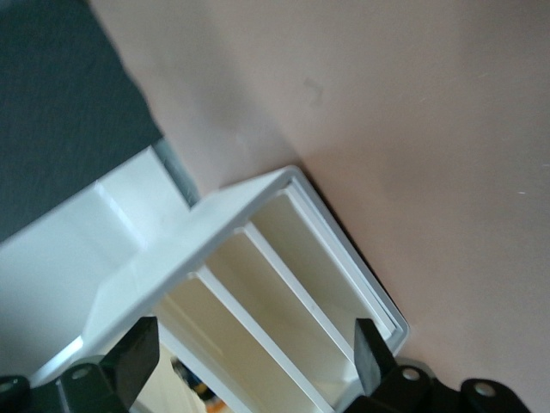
Which is farther from the spot the photo was taken from, the point at (x=321, y=64) or the point at (x=308, y=125)? Tell me briefly. -> The point at (x=308, y=125), I'd say.
The point at (x=163, y=101) to the point at (x=424, y=117), how far (inches)? Tell me briefly. -> Around 19.5 inches, point to point.
Depth of the point at (x=1, y=220) from the viewer (inches)? Tell me briefly. -> Somewhere near 89.0 inches.
Can you tell how far the point at (x=408, y=390) is from the camera (inches)? Tell me briefly. -> 3.8 inches.
